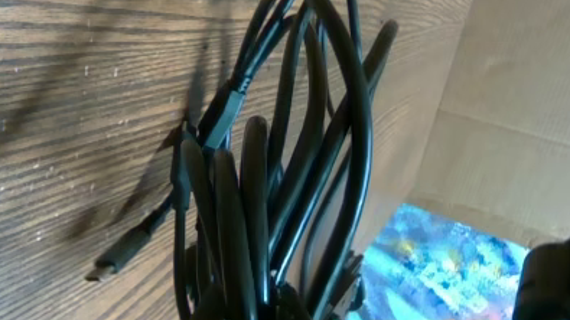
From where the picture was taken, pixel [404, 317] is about 112.2 cm away.
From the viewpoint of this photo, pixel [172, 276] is 24.3 cm away.
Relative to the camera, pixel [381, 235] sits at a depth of 109.7 cm.
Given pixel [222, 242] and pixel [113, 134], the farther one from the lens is pixel [113, 134].
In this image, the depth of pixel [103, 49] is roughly 15.0 cm.
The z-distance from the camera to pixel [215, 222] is 9.0 cm.
